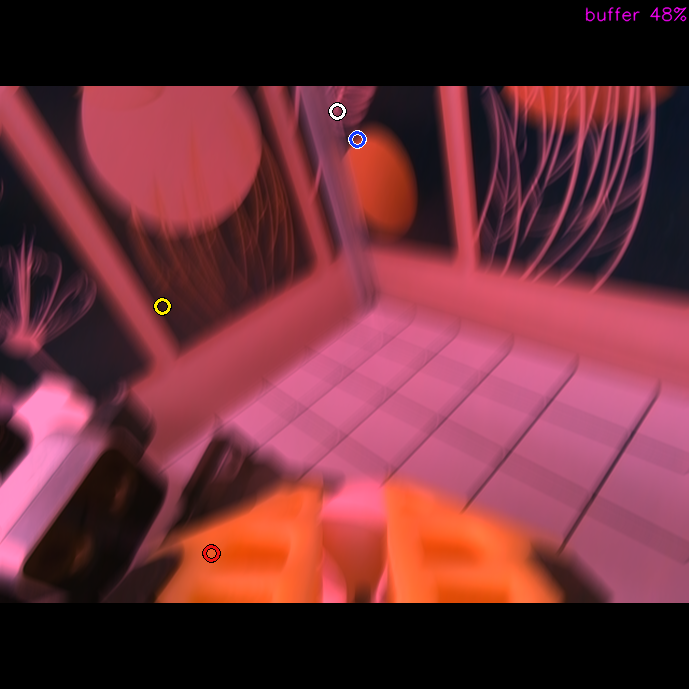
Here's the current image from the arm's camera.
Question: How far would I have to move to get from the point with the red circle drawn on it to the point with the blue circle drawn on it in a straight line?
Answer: 76.1 cm

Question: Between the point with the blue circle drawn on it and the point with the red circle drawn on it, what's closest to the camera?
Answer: the point with the red circle drawn on it

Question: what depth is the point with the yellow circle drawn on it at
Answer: 66.4 cm

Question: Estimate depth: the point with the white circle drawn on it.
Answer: 71.7 cm

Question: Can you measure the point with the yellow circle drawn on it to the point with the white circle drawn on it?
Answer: 43.7 cm

